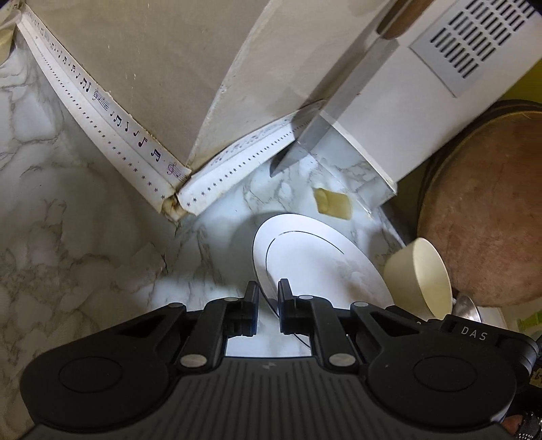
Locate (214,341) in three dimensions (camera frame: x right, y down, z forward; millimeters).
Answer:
(-16, 35, 69)

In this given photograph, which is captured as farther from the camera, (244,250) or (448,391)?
(244,250)

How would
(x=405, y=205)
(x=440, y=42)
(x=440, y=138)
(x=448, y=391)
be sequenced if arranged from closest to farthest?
(x=448, y=391) → (x=440, y=42) → (x=440, y=138) → (x=405, y=205)

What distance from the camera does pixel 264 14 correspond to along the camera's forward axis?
0.065 metres

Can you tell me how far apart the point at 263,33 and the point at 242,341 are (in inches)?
7.35

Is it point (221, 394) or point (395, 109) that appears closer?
point (221, 394)

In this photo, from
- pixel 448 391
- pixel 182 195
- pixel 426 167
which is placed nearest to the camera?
pixel 448 391

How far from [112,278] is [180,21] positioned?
0.517ft

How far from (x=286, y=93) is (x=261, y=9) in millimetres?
100

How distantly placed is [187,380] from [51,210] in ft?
0.575

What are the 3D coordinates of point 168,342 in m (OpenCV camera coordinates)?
(-0.031, 0.037, 0.070)

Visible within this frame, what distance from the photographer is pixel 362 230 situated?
12.54 inches

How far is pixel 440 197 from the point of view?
0.272 metres

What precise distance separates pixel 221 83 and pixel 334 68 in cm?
15.0

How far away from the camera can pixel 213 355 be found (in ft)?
0.203

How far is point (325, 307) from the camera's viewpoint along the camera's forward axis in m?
0.096

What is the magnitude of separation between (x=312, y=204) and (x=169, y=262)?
6.87 inches

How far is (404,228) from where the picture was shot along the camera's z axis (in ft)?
1.270

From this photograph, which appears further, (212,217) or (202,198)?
(212,217)

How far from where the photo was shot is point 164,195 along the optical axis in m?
0.136

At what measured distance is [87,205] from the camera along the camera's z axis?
0.517 feet

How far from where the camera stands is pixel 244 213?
233mm

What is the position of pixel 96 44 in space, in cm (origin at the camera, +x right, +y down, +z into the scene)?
(-11.2, -11.8, 10.4)
